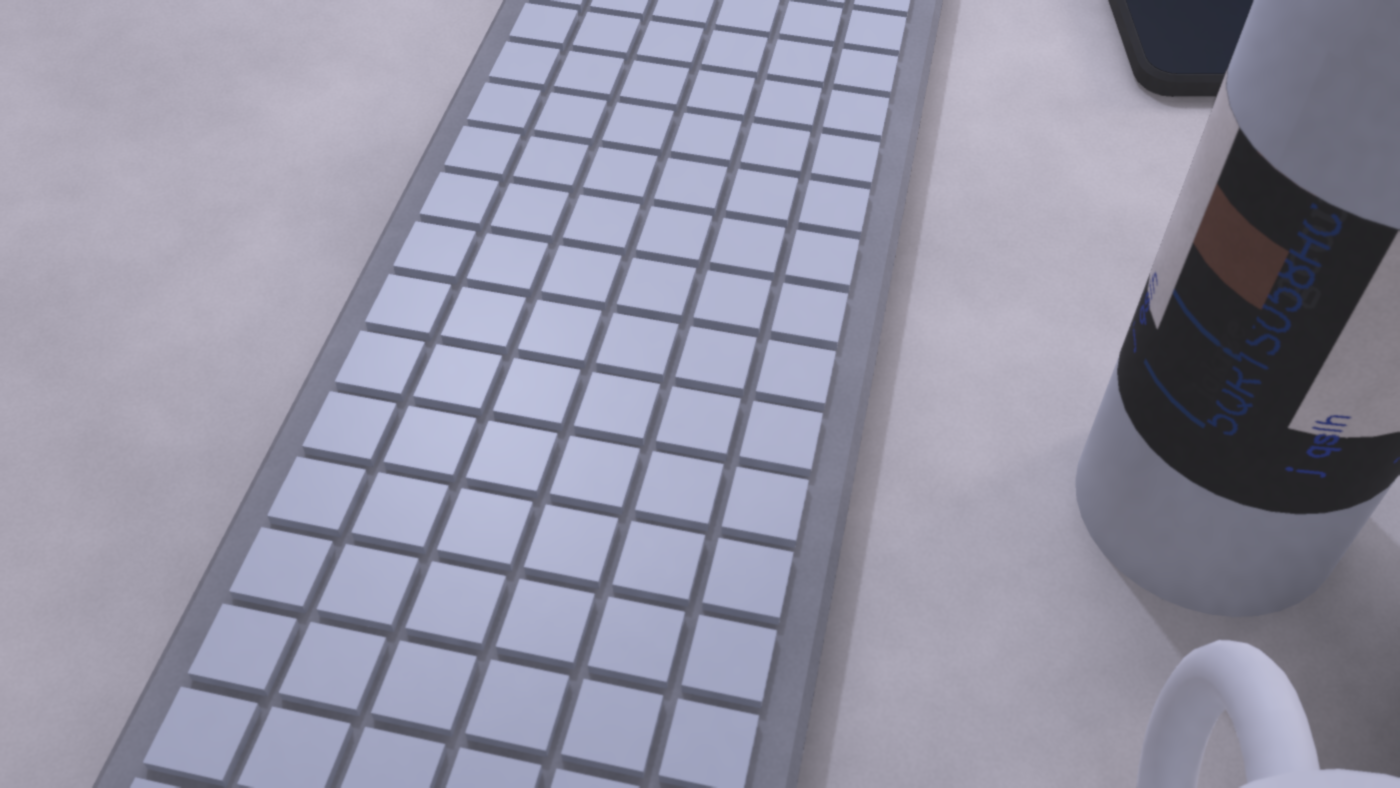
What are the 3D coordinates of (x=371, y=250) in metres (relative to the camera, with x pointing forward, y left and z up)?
(0.367, 0.088, 0.038)

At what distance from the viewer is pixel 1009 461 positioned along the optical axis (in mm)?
326

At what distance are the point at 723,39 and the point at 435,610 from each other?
198 mm

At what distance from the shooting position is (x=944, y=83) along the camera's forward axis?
16.29 inches

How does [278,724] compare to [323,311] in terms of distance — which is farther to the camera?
[323,311]

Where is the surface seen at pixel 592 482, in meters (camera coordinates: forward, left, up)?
(0.300, 0.023, -0.019)

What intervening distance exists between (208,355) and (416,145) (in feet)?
0.294

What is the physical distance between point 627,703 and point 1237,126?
5.97 inches

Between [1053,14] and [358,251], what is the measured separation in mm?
229

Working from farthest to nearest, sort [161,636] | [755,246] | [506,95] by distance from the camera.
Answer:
[506,95]
[755,246]
[161,636]

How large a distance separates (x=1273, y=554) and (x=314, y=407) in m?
0.210

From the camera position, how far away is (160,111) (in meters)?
0.402

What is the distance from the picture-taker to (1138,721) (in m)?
0.284

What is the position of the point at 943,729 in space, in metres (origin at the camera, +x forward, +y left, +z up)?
(0.283, -0.050, -0.069)

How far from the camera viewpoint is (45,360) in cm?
34.2

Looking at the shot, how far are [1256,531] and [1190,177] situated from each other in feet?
0.245

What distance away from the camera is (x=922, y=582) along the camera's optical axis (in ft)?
1.000

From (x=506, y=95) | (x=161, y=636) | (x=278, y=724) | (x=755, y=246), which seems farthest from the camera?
(x=506, y=95)

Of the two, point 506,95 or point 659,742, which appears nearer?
point 659,742

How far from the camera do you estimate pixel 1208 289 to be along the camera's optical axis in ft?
0.805

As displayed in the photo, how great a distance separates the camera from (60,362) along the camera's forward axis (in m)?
0.342

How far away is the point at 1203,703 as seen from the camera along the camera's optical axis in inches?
8.67
